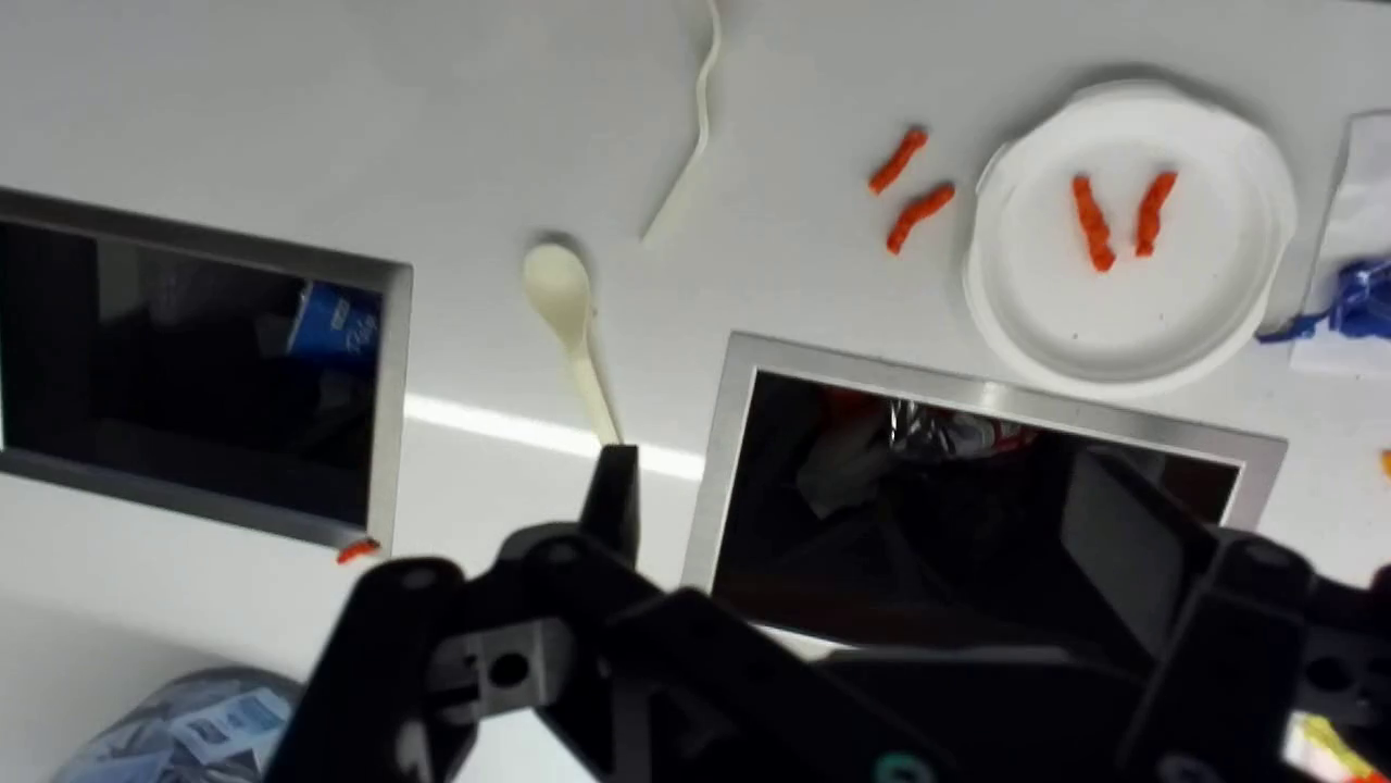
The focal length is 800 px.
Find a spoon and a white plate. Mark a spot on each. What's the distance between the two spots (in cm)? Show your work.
Spoon: at (552, 268), depth ~ 43.4 cm
White plate: at (1117, 333), depth ~ 39.9 cm
Gap in the image plane ~ 29.2 cm
Depth gap = 43.4 - 39.9 = 3.5 cm
Straight-line distance = sqrt(gap in the image plane**2 + depth gap**2) = sqrt(29.2**2 + 3.5**2) = 29.4 cm
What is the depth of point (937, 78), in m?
0.39
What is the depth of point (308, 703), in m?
0.09
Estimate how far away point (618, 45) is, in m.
0.40
